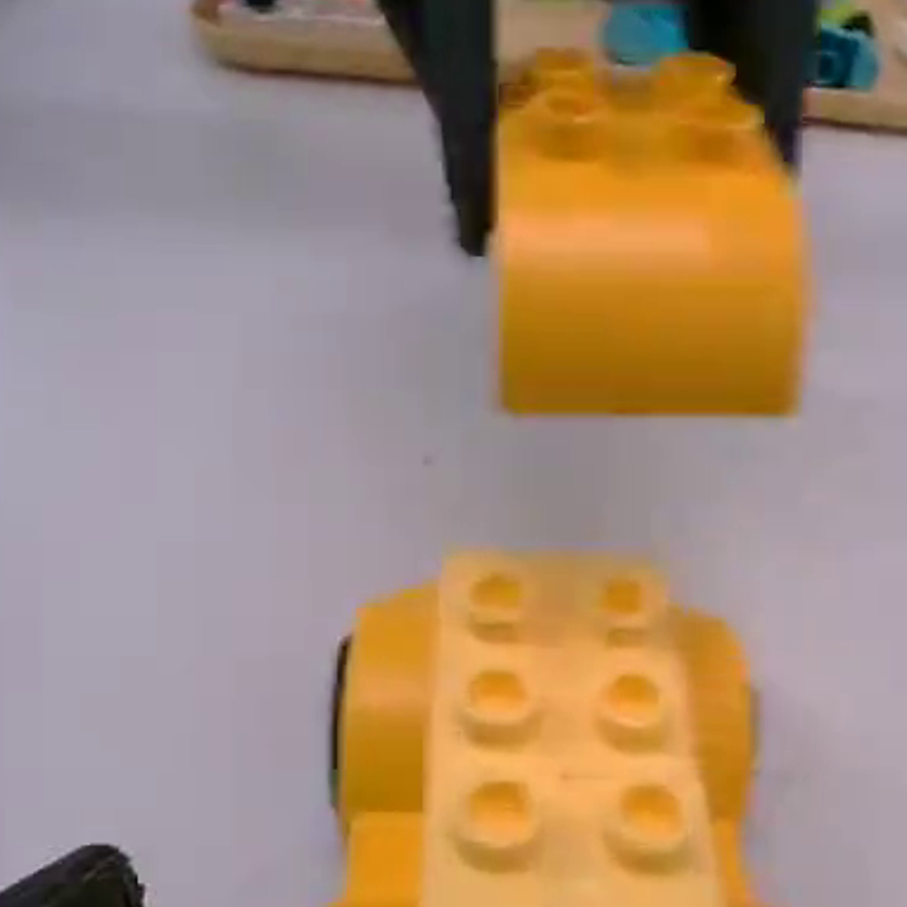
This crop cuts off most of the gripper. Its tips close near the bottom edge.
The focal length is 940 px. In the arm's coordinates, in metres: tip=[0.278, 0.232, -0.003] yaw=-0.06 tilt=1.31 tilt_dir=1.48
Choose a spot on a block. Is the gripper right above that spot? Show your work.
Block: at (644, 281)
Where the gripper would land: (584, 895)
Offset right in the image ≈ 0.001 m
Offset up in the image ≈ 0.039 m
Image right, in the arm's axes = (cos(yaw), sin(yaw)) = (cos(-0.06), sin(-0.06)) = (0.998, -0.060)
Image up, in the arm's axes = (-sin(yaw), cos(yaw)) = (0.060, 0.998)
Move = offset right * image right + offset up * image up = 0.001 * (0.998, -0.060) + 0.039 * (0.060, 0.998) = (0.003, 0.039) m
New position = tip + move = (0.278, 0.232) + (0.003, 0.039) = (0.281, 0.271) m
Distance to move = sqrt(0.003^2 + 0.039^2) = 0.039 m
Lined up (within 0.02 m)? 0.039 >= 0.02, so no
